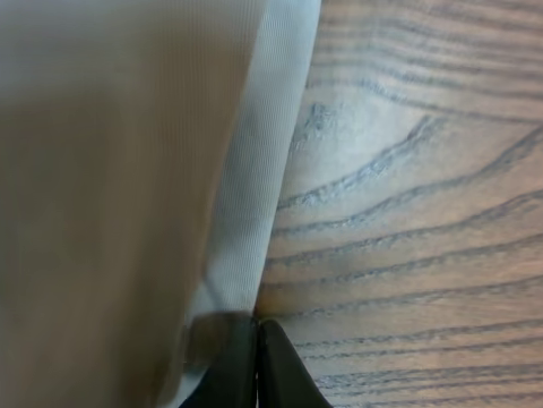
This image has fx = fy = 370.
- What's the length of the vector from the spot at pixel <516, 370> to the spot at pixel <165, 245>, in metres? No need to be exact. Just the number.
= 0.11
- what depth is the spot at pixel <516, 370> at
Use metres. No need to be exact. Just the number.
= 0.11
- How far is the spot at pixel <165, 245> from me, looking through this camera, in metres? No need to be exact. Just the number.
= 0.10
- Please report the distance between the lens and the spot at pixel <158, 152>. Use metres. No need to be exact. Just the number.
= 0.10
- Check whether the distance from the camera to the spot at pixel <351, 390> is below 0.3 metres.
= yes
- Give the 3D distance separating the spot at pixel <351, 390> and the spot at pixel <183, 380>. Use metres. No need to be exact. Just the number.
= 0.05
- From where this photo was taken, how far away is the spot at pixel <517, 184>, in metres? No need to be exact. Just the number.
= 0.10
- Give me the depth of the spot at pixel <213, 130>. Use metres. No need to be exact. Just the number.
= 0.10
